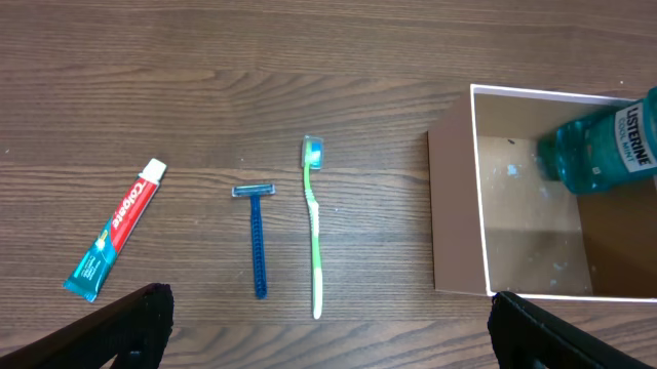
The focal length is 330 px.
### How far should the end effector advance along its axis to be level with the green toothbrush in millimeters? Reply in plain English.
Something like 281 millimeters.

### Is the gripper to the left of the green toothbrush in the image? Return a boolean.
false

### Does the hand's line of travel pass the blue razor at a distance of 51 millimeters or less? Return a boolean.
false

### How far from the tips of my gripper is the blue mouthwash bottle in millimeters? Reply in plain English.
357 millimeters in a straight line.

